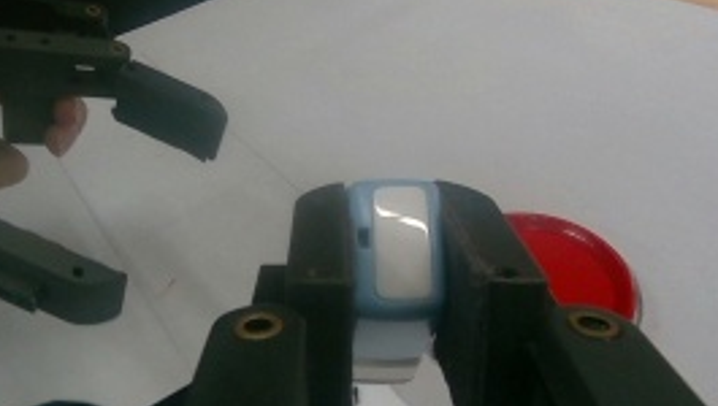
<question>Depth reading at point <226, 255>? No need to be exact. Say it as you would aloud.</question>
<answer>Twenty-eight centimetres.</answer>
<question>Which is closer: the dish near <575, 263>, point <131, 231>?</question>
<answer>The dish near <575, 263>.</answer>
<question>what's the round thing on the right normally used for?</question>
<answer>It looks like a plate or shallow dish, normally used for holding or serving food.</answer>
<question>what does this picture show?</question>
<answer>A black gripper holding a light blue and white object above a pale surface, with a red dish to the right and a second black gripper with someone's fingers on it to the left.</answer>
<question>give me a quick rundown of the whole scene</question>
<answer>A black gripper in the foreground is holding a light blue object with a whitish panel over a pale surface. A red round dish is partly hidden behind the gripper on the right. On the left there's another black gripper, with a person's fingers visible on it.</answer>
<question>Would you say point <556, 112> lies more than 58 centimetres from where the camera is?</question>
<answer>No.</answer>
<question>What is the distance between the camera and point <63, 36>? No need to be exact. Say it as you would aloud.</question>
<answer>Nineteen centimetres.</answer>
